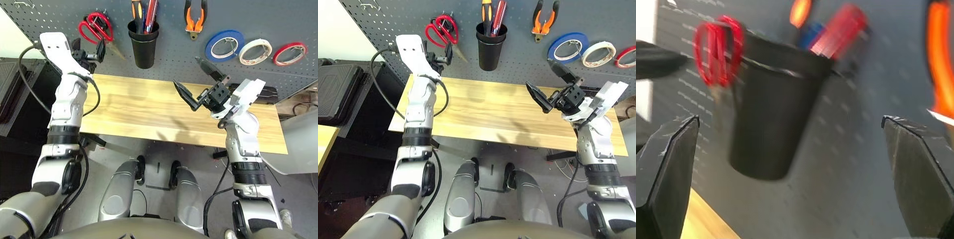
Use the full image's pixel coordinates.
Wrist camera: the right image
Please report the distance between the lens and the black cup at (x=773, y=104).
Answer: ~26.6 cm
Would you say the pliers at (x=943, y=67) sits under 20 cm away from the camera?
Answer: no
Tell me the distance from the camera to the slim screwdriver at (x=801, y=9).
Answer: ~29.2 cm
The spot at pixel (x=838, y=193) and the spot at pixel (x=892, y=52): which one is nearer to the camera?
Answer: the spot at pixel (x=892, y=52)
How far into the scene is the spot at pixel (x=904, y=80), counting from the camera?
Answer: ~28.9 cm
The spot at pixel (x=846, y=42) and the spot at pixel (x=737, y=236): which one is nearer to the camera?
Answer: the spot at pixel (x=846, y=42)
Compute the depth of the spot at pixel (x=761, y=19) in camera coordinates.
Answer: ~40.4 cm
